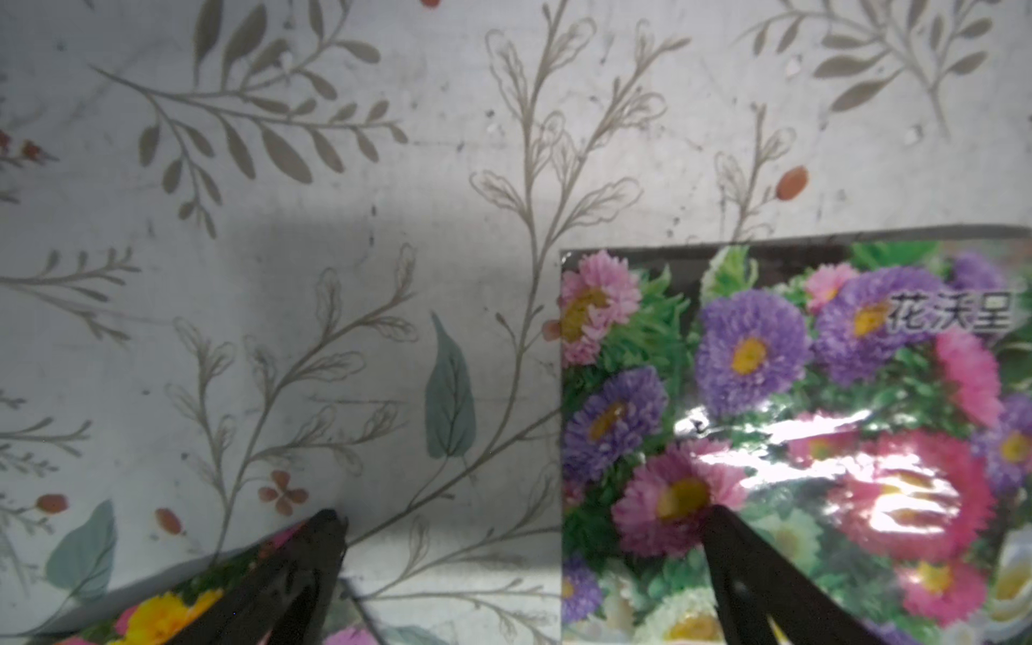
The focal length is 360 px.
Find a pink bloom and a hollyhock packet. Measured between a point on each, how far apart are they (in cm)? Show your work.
Pink bloom: pixel (682, 480), depth: about 9.5 cm
Hollyhock packet: pixel (804, 386), depth: about 9.0 cm
Offset across the image: about 3.7 cm
Depth offset = 9.5 - 9.0 = 0.5 cm
Straight-line distance = sqrt(offset across the image^2 + depth offset^2) = sqrt(3.7^2 + 0.5^2) = 3.7 cm
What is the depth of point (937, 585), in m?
0.098
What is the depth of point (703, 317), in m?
0.088
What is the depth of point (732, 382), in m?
0.090
